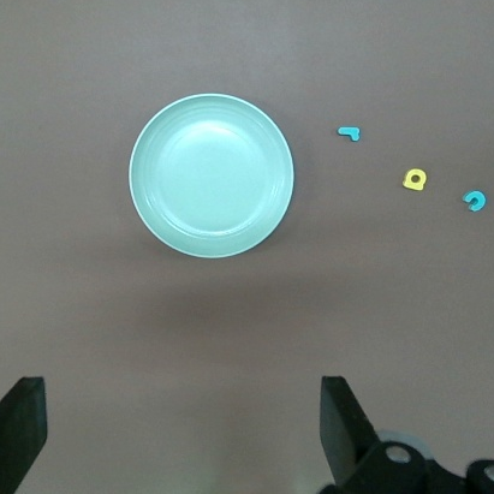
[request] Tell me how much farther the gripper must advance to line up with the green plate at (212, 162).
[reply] About 42 cm.
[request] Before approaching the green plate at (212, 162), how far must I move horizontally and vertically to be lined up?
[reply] Right: 1 cm / up: 8 cm.
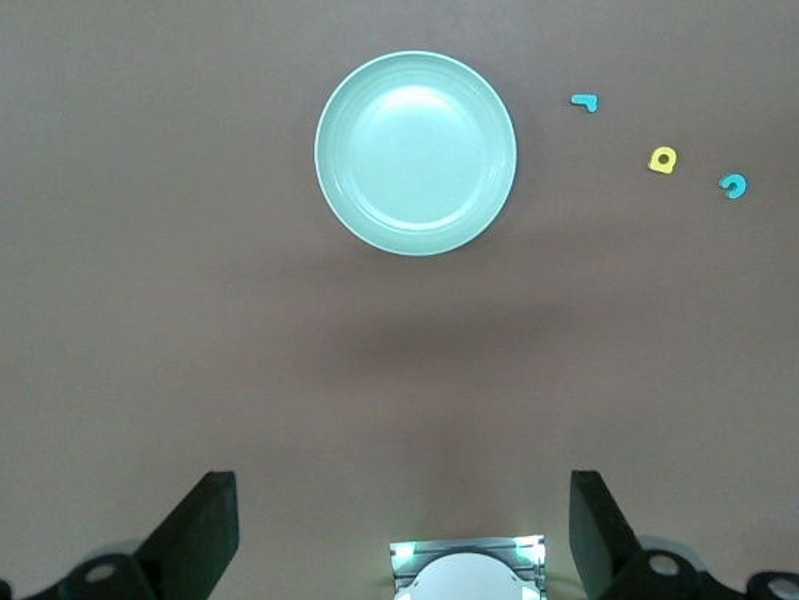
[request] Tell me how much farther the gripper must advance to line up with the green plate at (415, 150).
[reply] About 42 cm.
